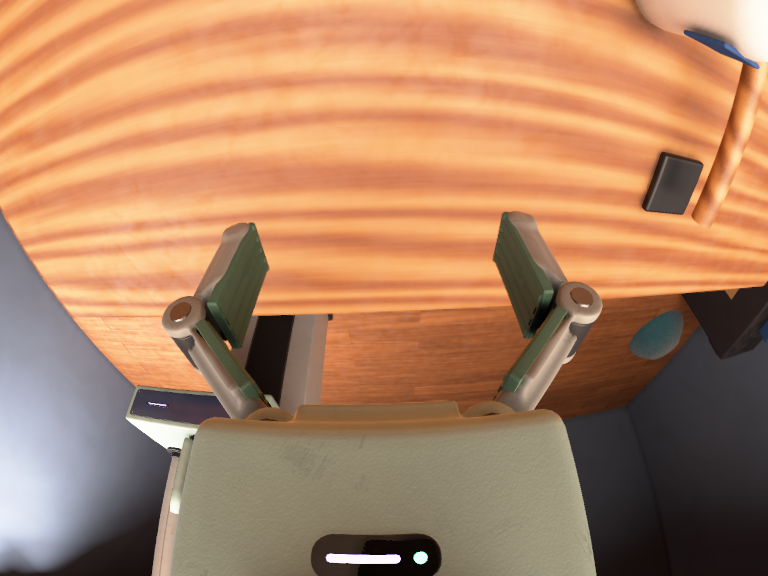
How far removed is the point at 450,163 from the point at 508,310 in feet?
4.909

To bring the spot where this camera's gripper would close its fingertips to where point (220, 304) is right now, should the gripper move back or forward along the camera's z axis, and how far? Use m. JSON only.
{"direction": "back", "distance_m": 0.036}

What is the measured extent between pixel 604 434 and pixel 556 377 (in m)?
1.312

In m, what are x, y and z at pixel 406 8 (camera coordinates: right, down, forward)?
(0.019, -0.233, 0.219)

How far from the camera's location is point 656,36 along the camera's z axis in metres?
0.203

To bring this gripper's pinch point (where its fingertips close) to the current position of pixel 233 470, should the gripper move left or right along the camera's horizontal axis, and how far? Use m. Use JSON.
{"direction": "left", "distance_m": 0.024}

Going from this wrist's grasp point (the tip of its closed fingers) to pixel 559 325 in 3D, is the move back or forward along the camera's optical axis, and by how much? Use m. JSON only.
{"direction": "back", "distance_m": 0.049}

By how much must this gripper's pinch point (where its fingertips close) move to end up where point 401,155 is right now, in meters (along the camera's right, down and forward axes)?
(0.019, -0.111, 0.186)

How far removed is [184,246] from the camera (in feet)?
1.277

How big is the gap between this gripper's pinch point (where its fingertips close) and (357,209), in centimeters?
24.1

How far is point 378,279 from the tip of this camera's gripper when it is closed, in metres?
0.305

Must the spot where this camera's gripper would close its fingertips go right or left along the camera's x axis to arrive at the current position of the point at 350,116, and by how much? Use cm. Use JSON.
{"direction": "left", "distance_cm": 2.9}

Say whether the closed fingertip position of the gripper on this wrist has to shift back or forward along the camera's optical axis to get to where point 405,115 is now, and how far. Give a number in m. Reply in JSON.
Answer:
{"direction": "forward", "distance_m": 0.157}

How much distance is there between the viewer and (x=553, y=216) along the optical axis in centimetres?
37.2

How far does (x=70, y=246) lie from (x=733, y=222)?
1.079 m

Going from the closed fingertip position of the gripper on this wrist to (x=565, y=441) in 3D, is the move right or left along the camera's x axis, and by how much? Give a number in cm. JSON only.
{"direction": "right", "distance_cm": 3.4}

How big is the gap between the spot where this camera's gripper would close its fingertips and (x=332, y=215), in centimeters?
24.8

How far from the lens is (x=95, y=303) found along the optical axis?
46.2 cm

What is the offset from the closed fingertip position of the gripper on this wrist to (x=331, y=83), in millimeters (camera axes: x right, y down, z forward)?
(-45, -163, 132)

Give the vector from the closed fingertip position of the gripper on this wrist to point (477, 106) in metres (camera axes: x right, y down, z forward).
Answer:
(0.090, -0.151, 0.149)
